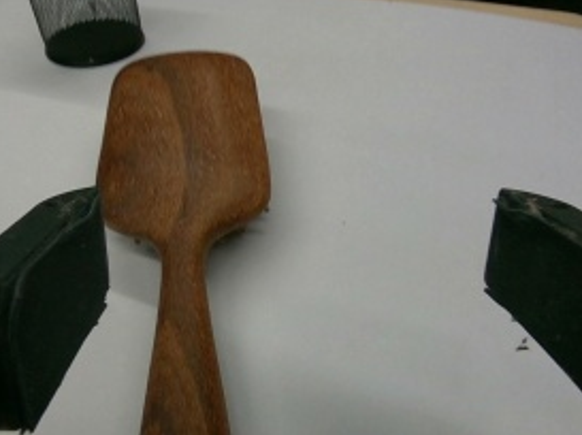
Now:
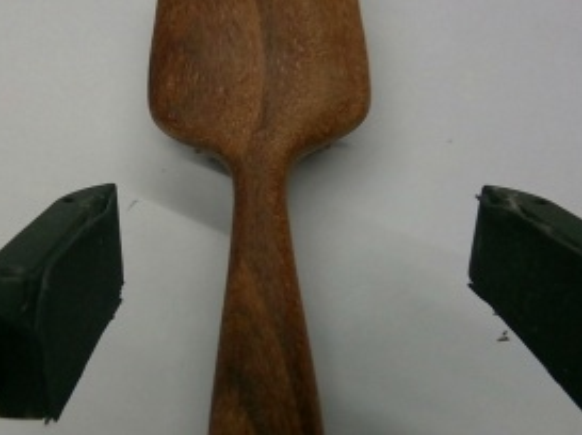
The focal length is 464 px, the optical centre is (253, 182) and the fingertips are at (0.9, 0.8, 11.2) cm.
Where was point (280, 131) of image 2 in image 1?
[197, 218]
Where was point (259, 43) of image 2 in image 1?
[181, 154]
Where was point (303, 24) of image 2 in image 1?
[216, 139]
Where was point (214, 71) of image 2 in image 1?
[146, 177]
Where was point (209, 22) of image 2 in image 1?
[144, 140]
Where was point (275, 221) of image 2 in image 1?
[193, 287]
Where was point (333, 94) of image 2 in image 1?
[239, 189]
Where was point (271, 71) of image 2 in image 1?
[190, 174]
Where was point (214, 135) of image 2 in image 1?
[145, 225]
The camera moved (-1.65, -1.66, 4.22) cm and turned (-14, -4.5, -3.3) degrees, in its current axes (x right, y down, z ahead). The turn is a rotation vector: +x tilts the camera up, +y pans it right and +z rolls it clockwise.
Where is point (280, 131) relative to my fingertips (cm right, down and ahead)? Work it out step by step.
Same point in image 1: (197, 218)
Lens distortion: small
Without the rotation = (197, 218) rotated by (14, 4.5, 3.3) degrees = (235, 102)
Disparity in x = 235 - 280 = -45 px
Pixels from centre = 235 - 253 = -18 px
Depth = (focal length * move right - pixels from centre * move ahead) / disparity = (464 * (-1.65) - (-18) * 4.22) / (-45) = (-765.6 - (-75.96)) / (-45) = -689.64 / (-45) = 15.3 cm
Right of the camera = (x - centre x) * depth / focal length = (280 - 253) * 15.3 / 464 = 0.9 cm
Down from the camera = (y - centre y) * depth / focal length = (131 - 182) * 15.3 / 464 = -1.7 cm
From the fingertips = (right, down, depth) - fingertips = (0.9, -1.7, 15.3) - (0.9, 0.8, 11.2) = (0.0, -2.5, 4.1) cm
Between the fingers? no
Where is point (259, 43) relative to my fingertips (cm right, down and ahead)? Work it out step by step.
Same point in image 1: (181, 154)
Lens distortion: small
Without the rotation = (181, 154) rotated by (14, 4.5, 3.3) degrees = (221, 34)
Disparity in x = 221 - 259 = -38 px
Pixels from centre = 221 - 253 = -32 px
Depth = (focal length * move right - pixels from centre * move ahead) / disparity = (464 * (-1.65) - (-32) * 4.22) / (-38) = (-765.6 - (-135.04)) / (-38) = -630.56 / (-38) = 16.6 cm
Right of the camera = (x - centre x) * depth / focal length = (259 - 253) * 16.6 / 464 = 0.2 cm
Down from the camera = (y - centre y) * depth / focal length = (43 - 182) * 16.6 / 464 = -5.0 cm
From the fingertips = (right, down, depth) - fingertips = (0.2, -5.0, 16.6) - (0.9, 0.8, 11.2) = (-0.7, -5.8, 5.4) cm
Between the fingers? no
